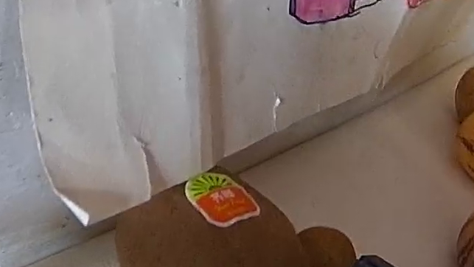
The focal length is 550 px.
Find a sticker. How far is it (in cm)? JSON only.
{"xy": [222, 200], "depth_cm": 15.0}
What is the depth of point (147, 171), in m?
0.139
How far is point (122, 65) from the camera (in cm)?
13.1
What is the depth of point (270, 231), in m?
0.147
